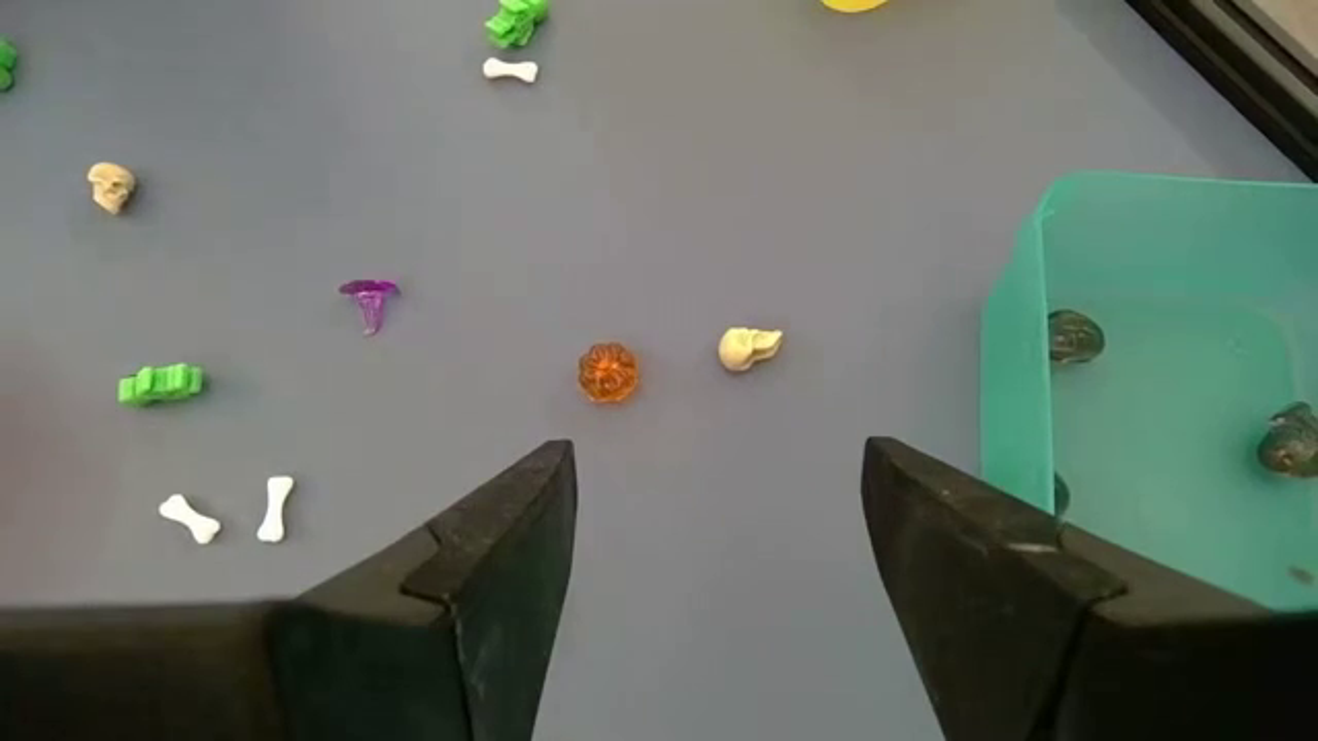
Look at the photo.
<question>The teal plastic tray at pixel <1178, 256> is where the beige skull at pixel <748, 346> has to end up. Which way does it move, left or right?</question>
<answer>right</answer>
<question>Seen from the wrist camera, is moving the teal plastic tray at pixel <1178, 256> toward the orange pumpkin-like bead a move to the right or to the left?</question>
<answer>left</answer>
<question>Does the orange pumpkin-like bead measure under 0.4 inches across?</question>
<answer>no</answer>
